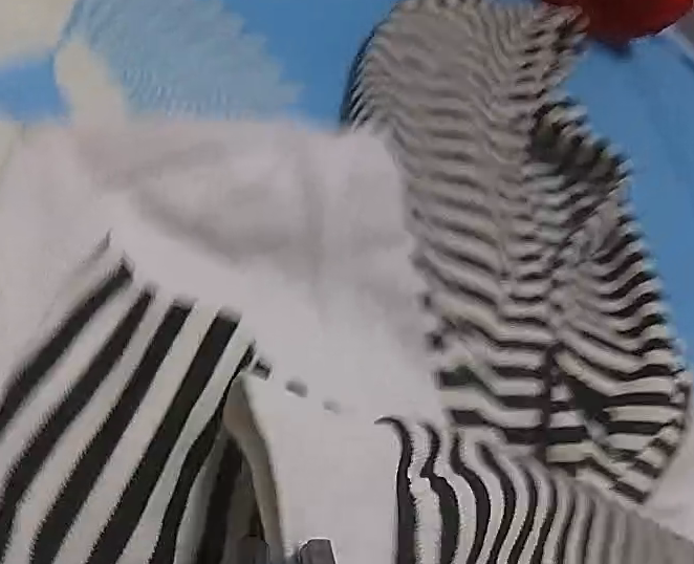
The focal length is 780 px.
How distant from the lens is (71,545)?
196mm

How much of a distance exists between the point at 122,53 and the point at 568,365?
0.26 m

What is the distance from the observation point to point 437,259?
35.2 centimetres

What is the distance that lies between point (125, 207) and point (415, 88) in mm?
198

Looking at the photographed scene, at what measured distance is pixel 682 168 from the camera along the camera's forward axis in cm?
65.6

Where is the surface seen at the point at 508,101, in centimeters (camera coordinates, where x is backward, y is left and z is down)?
(-47.7, -10.2, -11.5)

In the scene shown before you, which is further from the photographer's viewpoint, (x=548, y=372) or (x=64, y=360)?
(x=548, y=372)

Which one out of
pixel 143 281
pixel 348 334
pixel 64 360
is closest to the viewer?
pixel 64 360

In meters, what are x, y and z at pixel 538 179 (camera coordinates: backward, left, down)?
(-0.457, -0.114, -0.062)

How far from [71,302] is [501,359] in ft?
0.62

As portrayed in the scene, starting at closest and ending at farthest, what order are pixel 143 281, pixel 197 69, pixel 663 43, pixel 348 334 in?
pixel 143 281, pixel 348 334, pixel 197 69, pixel 663 43

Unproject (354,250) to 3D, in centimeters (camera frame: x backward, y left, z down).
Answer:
(-30.8, -0.3, -1.3)

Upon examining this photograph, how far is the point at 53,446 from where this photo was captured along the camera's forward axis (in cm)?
20.8

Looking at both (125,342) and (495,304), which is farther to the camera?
(495,304)

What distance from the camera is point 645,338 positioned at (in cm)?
40.6

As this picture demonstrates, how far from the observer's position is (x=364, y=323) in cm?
30.5

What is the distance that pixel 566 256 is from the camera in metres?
0.41

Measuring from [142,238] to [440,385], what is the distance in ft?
0.43

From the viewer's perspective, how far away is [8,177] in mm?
255

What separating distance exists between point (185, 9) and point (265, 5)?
2.28 inches

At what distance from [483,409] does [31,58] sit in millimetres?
235

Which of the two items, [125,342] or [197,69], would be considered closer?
[125,342]

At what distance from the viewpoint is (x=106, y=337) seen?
23.6cm
